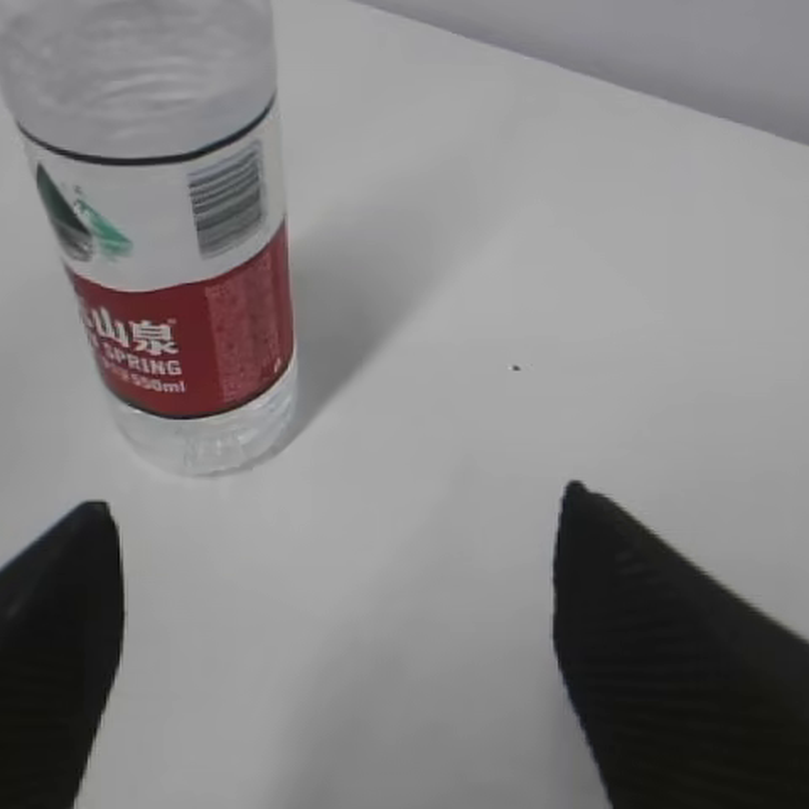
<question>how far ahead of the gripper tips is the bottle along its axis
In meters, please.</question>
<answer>0.075 m</answer>
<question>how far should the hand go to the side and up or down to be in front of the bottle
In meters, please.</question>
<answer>0.037 m left / 0.054 m up</answer>
